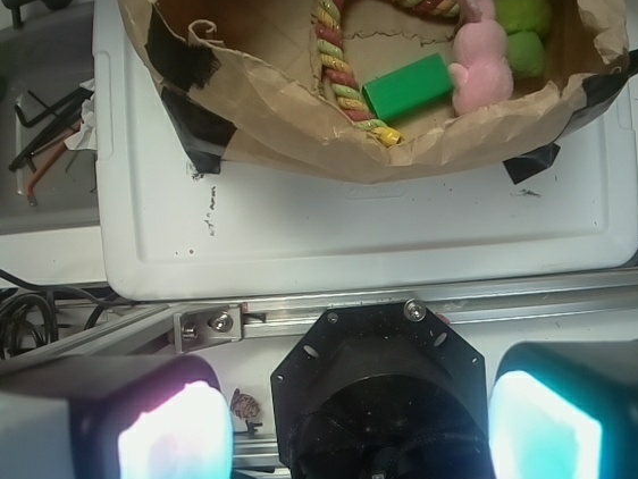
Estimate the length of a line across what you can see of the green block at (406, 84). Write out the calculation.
True span ≈ 3.1 cm
Endpoints: (399, 69), (417, 108)
Span in the image = √((417 − 399)² + (108 − 69)²) = 43 px
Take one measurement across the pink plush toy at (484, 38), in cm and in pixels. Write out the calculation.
True span ≈ 3.5 cm
Endpoints: (453, 43), (506, 36)
Span in the image = √((506 − 453)² + (43 − 36)²) = 53 px
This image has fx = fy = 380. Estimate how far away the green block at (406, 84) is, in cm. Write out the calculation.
Depth = focal length × true span ÷ span in the image = 380 × 3.1 ÷ 43 = 27.4 cm
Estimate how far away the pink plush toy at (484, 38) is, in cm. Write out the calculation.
Depth = focal length × true span ÷ span in the image = 380 × 3.5 ÷ 53 = 25.1 cm
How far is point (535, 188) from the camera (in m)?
0.292
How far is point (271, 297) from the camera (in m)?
0.289
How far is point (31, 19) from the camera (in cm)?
30.7
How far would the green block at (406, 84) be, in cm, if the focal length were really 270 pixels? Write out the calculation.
Depth = focal length × true span ÷ span in the image = 270 × 3.1 ÷ 43 = 19.5 cm
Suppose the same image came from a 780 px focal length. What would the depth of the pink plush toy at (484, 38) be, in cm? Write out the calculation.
Depth = focal length × true span ÷ span in the image = 780 × 3.5 ÷ 53 = 51.5 cm
